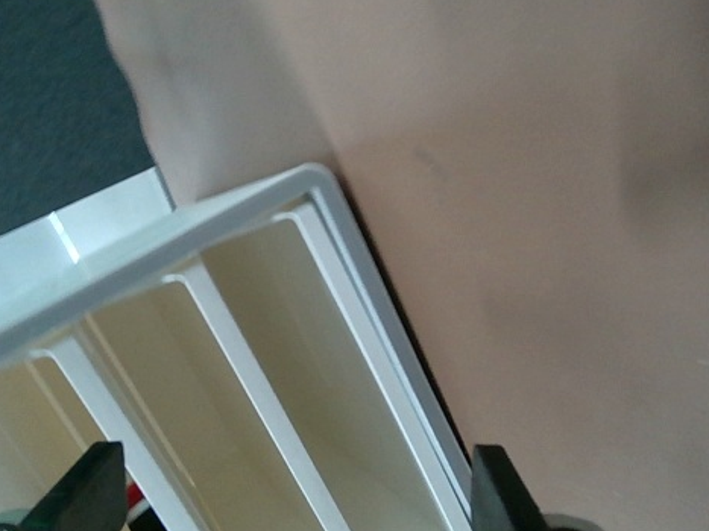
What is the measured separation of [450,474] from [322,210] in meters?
0.179

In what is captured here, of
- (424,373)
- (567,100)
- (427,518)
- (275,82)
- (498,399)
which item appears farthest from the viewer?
(427,518)

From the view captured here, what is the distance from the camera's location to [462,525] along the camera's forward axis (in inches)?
14.55

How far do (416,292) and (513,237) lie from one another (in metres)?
0.094

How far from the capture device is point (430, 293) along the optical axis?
0.297m

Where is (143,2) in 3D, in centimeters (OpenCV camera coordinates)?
(-16.3, -20.3, 44.2)

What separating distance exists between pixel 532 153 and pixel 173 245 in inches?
6.42

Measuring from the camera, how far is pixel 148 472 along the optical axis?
27.6cm

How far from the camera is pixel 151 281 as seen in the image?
0.877 ft

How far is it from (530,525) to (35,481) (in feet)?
1.103

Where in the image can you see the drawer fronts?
(302, 399)

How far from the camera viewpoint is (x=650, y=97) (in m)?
0.149

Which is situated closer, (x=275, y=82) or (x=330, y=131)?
(x=330, y=131)

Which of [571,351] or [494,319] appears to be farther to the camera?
[494,319]

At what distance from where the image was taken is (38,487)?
1.152ft

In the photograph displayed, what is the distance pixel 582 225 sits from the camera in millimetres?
190

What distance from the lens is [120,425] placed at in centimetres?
26.9

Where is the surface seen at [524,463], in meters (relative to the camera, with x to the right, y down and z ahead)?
(0.086, 0.101, 0.303)
